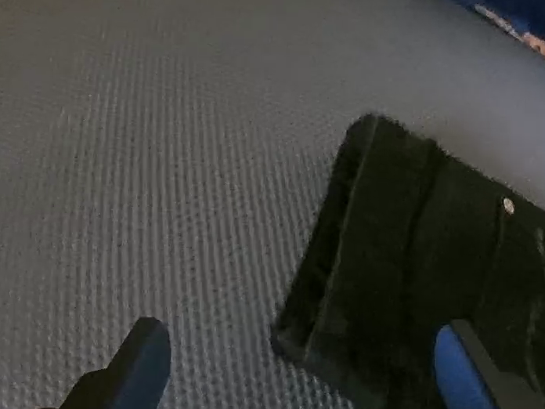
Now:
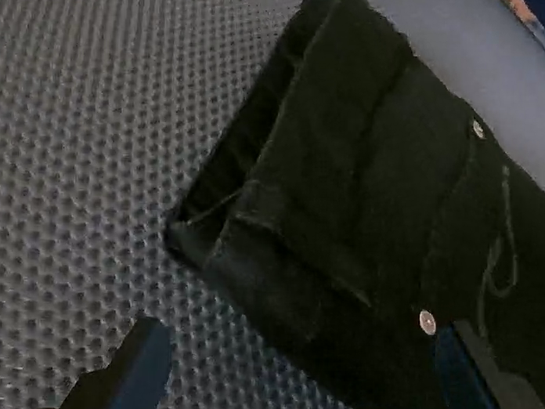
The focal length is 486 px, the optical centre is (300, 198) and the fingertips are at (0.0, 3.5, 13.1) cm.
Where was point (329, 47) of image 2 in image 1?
[370, 174]
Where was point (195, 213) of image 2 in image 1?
[293, 321]
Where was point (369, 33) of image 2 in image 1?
[404, 150]
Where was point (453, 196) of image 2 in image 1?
[492, 265]
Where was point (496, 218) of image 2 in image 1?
[535, 278]
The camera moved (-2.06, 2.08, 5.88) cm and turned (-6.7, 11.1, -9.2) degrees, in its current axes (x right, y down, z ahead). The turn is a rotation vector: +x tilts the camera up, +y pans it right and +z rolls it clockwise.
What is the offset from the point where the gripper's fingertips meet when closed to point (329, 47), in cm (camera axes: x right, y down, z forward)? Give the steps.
Match in image 1: (370, 174)
Lens distortion: small
Without the rotation = (370, 174) rotated by (6.7, -11.1, 9.2) degrees = (283, 121)
Shift in y = 121 - 47 = 74 px
Pixels from centre = 121 - 198 = -77 px
Depth = (focal length * move down - pixels from centre * move ahead) / shift = (486 * 2.08 - (-77) * 5.88) / 74 = (1010.88 - (-452.76)) / 74 = 1463.64 / 74 = 19.8 cm
Right of the camera: about 1.2 cm
Down from the camera: about -6.4 cm
From the fingertips = (right, down, depth) - fingertips = (1.2, -6.4, 19.8) - (0.0, 3.5, 13.1) = (1.2, -9.9, 6.7) cm
Between the fingers? no
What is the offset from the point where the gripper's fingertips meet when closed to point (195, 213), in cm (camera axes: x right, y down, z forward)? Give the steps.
Match in image 1: (293, 321)
Lens distortion: too large to triangulate
Depth by eye: about 17.5 cm
Right of the camera = (x - centre x) * depth / focal length = (195 - 300) * 17.5 / 486 = -3.8 cm
Down from the camera = (y - centre y) * depth / focal length = (213 - 198) * 17.5 / 486 = 0.5 cm
From the fingertips = (right, down, depth) - fingertips = (-3.8, 0.5, 17.5) - (0.0, 3.5, 13.1) = (-3.8, -3.0, 4.4) cm
Between the fingers? no
